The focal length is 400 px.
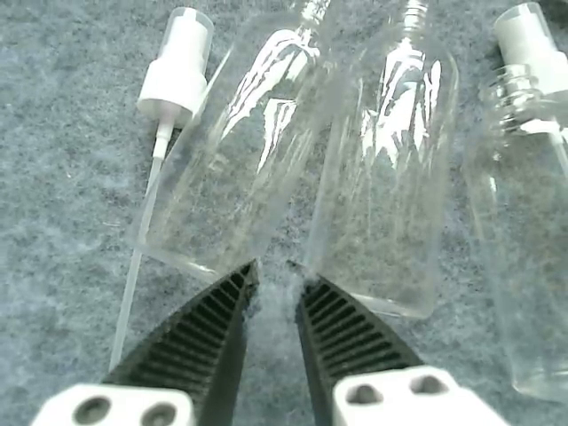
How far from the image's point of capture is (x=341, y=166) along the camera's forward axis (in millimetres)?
157

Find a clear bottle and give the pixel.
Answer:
[236,152]

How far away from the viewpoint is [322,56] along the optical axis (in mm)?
165

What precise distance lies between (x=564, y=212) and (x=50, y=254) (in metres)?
0.196

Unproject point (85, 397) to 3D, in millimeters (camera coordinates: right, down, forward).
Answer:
(-36, 34, 73)

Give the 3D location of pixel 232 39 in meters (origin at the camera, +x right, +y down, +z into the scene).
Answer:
(-0.022, -0.073, 0.169)

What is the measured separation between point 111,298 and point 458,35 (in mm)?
175

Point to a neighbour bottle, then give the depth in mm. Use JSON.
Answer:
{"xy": [387, 169], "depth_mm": 156}

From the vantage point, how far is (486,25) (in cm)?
17.3

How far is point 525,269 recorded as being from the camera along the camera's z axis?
15.1cm

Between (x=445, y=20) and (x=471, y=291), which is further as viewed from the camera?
(x=445, y=20)

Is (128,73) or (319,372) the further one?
(128,73)

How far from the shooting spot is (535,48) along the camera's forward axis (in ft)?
0.495

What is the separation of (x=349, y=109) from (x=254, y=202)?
0.054m

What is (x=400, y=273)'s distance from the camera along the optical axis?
0.149m

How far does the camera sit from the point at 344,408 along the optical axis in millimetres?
74

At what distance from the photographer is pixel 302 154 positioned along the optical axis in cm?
15.8

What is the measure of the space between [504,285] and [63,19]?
0.679ft

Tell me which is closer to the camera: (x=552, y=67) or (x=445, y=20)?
(x=552, y=67)
